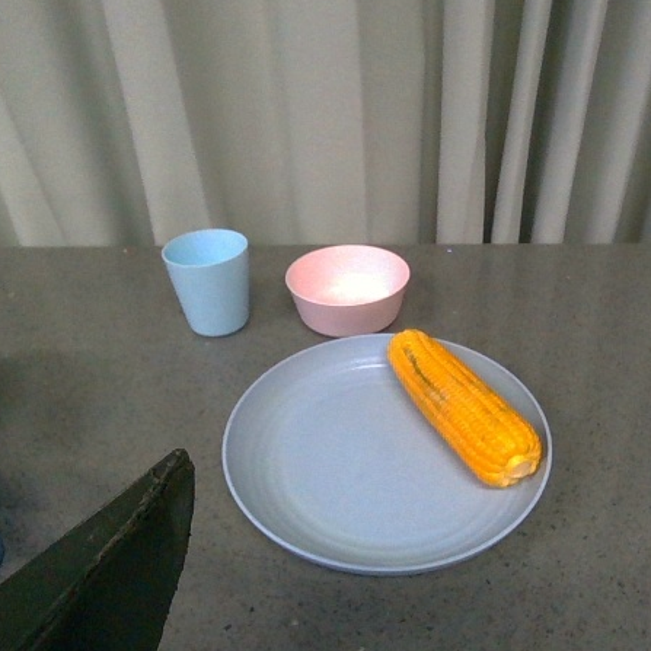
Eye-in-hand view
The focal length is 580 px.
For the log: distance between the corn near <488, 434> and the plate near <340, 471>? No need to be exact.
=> 11 centimetres
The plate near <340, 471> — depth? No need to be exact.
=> 40 centimetres
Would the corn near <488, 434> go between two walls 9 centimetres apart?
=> yes
